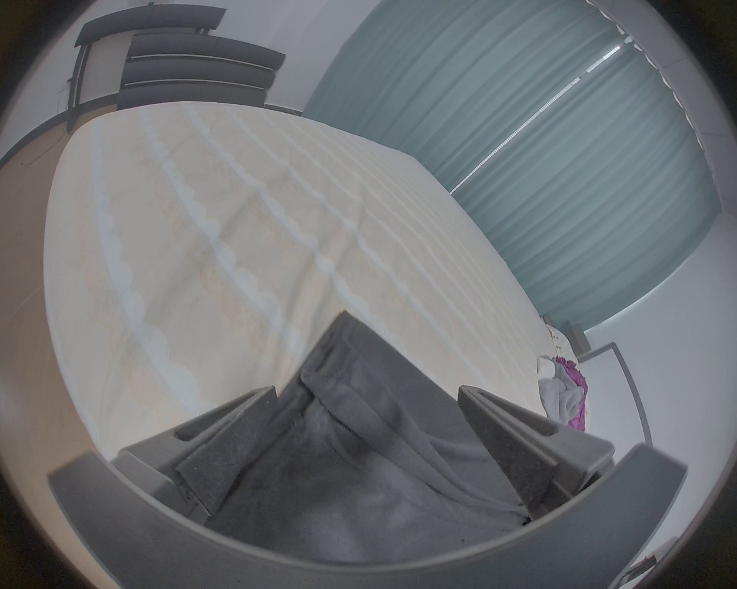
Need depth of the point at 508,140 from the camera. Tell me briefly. The point at 508,140 sits 95.1 cm from the camera.
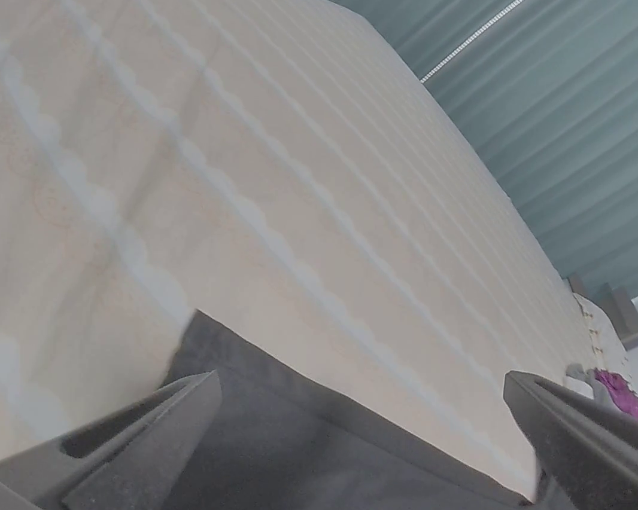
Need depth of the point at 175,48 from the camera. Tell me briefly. The point at 175,48 sits 23.1 cm from the camera.
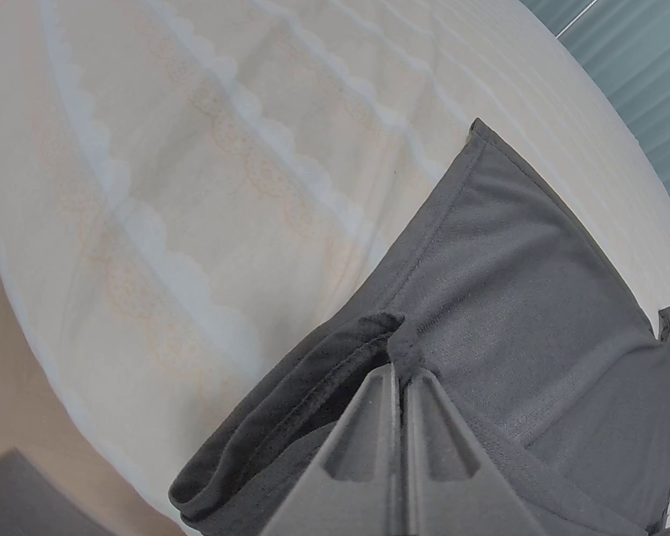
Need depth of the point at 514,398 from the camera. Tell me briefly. The point at 514,398 sits 13.4 cm from the camera.
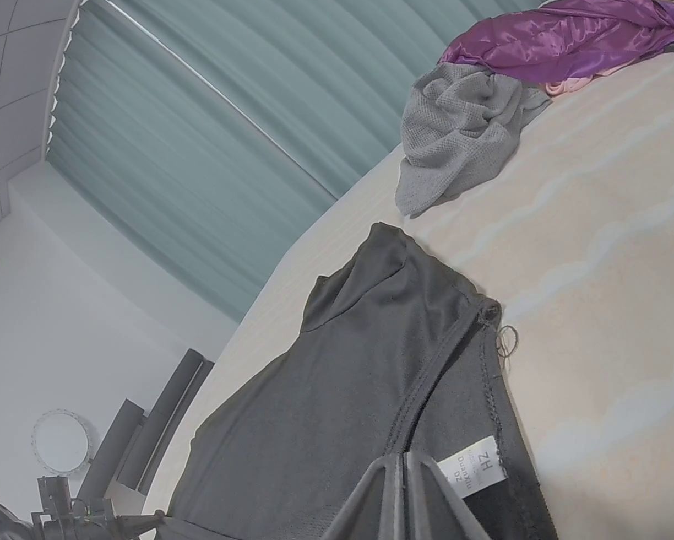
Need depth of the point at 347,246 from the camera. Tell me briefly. The point at 347,246 sits 50.0 cm from the camera.
